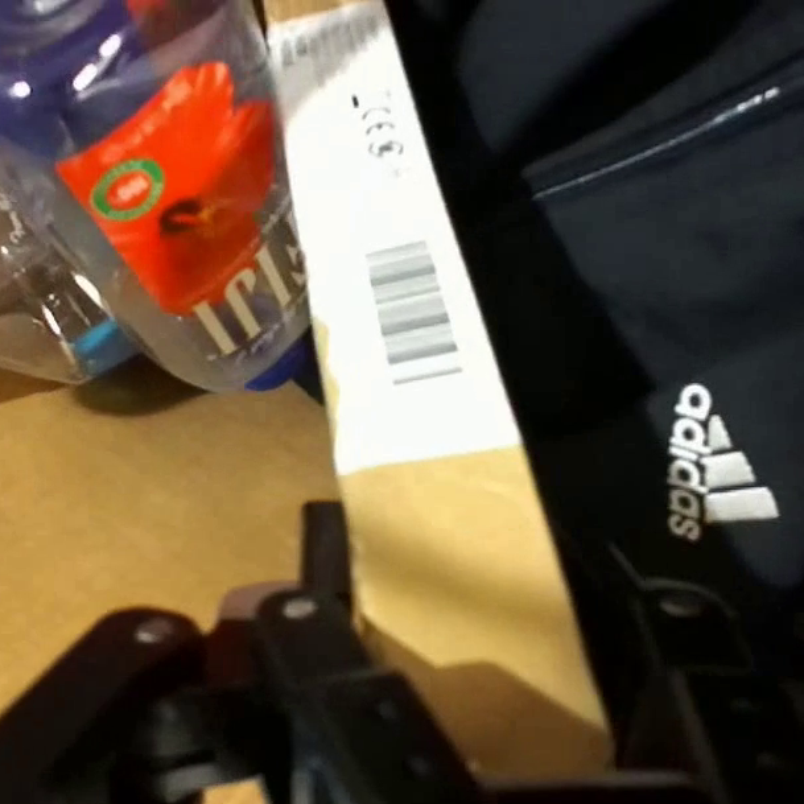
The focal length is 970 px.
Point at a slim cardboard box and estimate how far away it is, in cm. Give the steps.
Position in the image: (444, 527)
Edges: (330, 435), (502, 382)
Apparent span = sqrt((502 - 330)**2 + (435 - 382)**2) = 180 px
Actual span ~ 2.8 cm
Distance from the camera = focal length * actual span / apparent span = 970 * 2.8 / 180 = 15.1 cm
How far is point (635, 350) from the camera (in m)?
0.19
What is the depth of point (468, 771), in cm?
9.0
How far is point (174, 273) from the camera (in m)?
0.23
